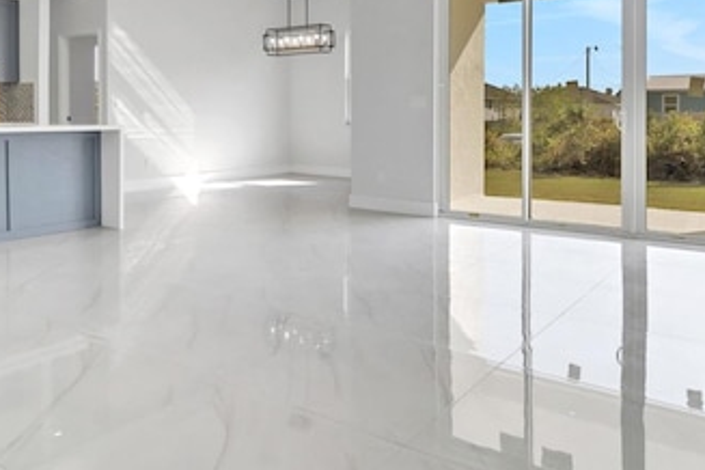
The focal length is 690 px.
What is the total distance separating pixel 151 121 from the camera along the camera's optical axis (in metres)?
9.11

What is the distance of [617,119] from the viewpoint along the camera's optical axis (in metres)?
5.75

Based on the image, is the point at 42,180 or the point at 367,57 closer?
the point at 42,180

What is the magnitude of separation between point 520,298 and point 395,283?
73cm

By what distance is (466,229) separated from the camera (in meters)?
6.15

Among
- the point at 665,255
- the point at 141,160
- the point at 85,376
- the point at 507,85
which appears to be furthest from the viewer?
the point at 141,160

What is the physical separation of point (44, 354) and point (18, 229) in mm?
3042

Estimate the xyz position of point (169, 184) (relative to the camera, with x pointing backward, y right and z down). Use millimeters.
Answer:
(-9491, -2580, -731)

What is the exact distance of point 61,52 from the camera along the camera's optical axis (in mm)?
9112

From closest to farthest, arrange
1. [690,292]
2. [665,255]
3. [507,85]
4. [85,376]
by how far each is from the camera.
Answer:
[85,376] → [690,292] → [665,255] → [507,85]

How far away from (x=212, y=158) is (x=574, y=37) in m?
5.94

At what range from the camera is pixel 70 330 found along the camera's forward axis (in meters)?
3.19

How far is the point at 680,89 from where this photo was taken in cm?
545

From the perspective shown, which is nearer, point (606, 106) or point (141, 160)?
point (606, 106)

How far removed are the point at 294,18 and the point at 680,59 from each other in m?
7.29

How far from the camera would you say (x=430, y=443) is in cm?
219

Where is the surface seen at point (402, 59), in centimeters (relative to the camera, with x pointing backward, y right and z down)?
(-673, 49, -177)

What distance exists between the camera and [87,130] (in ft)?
19.2

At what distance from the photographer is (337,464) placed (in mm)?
2047

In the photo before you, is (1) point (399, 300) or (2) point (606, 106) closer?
(1) point (399, 300)

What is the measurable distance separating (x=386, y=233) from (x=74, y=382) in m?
3.60

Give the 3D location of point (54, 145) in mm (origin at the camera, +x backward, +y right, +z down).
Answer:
(-5730, -2563, -776)

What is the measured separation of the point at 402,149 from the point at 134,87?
158 inches
